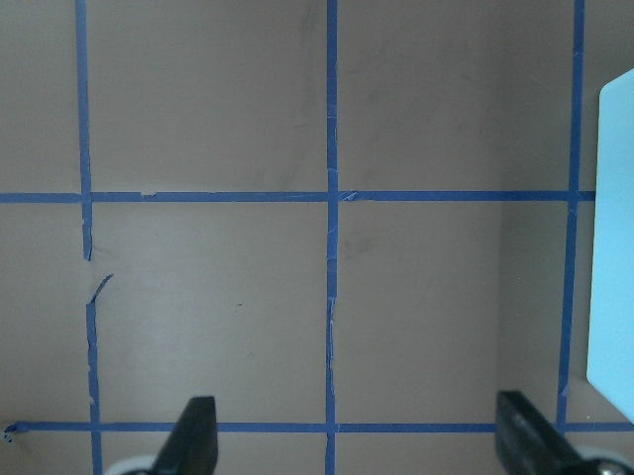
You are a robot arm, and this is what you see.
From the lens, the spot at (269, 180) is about 18 in away.
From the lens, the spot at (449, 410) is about 19 in away.
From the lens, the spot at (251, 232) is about 18 in away.
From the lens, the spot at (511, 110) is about 17 in away.
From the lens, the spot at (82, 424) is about 19 in away.
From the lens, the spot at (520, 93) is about 17 in away.
